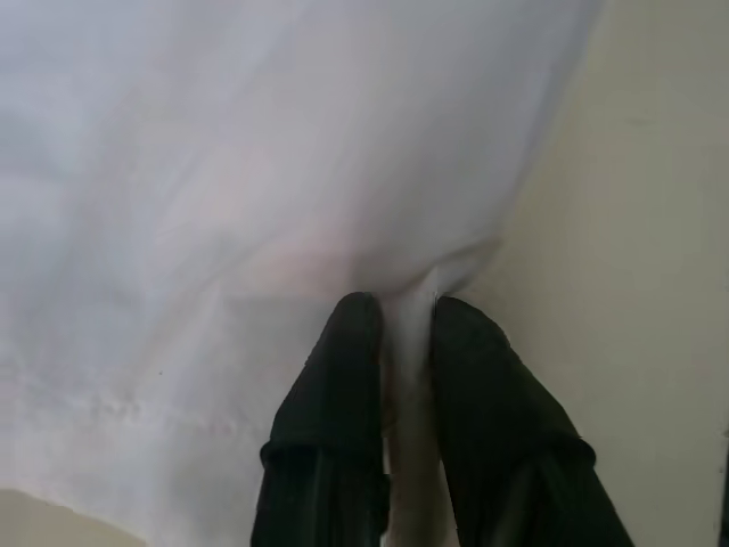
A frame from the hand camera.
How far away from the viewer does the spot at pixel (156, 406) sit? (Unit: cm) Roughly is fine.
approximately 10 cm

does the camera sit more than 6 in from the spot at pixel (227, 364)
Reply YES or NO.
NO

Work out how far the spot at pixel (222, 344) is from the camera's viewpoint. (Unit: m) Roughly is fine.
approximately 0.10 m

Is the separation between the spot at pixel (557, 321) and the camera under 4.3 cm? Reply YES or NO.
NO

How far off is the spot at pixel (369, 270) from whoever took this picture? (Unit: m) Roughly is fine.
approximately 0.10 m

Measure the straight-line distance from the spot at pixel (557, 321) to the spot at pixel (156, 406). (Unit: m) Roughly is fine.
approximately 0.09 m

